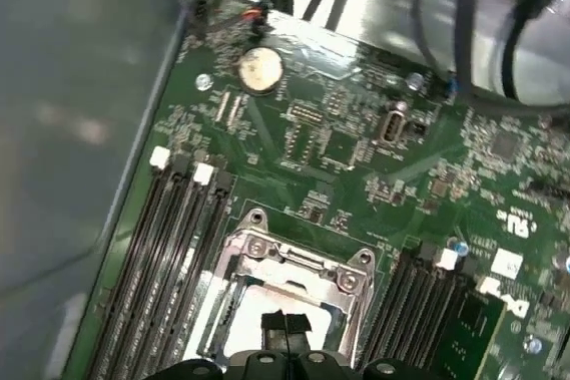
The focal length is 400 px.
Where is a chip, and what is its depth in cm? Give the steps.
Pixel: (506, 142)
Opposite edges: (500, 156), (510, 133)
Span in the image = √((510 - 500)² + (156 - 133)²) = 25 px
Actual span ≈ 1.2 cm
Distance = focal length × actual span / span in the image = 400 × 1.2 / 25 = 19.2 cm
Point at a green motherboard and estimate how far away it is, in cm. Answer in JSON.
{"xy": [359, 153], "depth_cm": 19.2}
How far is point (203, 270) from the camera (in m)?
0.19
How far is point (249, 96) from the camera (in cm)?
19.1
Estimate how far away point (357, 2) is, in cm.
20.3
